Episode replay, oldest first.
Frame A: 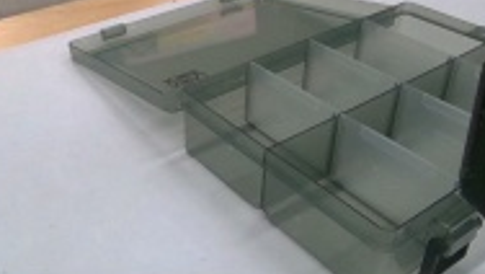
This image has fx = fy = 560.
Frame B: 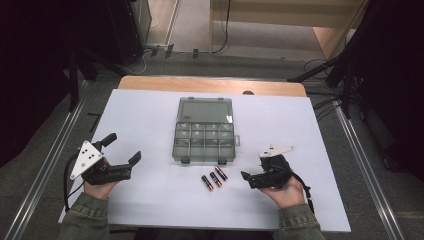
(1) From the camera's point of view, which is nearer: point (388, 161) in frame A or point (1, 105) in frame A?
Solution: point (388, 161) in frame A
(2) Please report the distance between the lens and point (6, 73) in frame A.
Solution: 381 mm
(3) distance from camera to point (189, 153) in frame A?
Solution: 319 mm
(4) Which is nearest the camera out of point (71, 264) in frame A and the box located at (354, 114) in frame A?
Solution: point (71, 264) in frame A
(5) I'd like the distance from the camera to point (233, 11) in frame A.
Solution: 493 mm
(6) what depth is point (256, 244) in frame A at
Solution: 272 mm
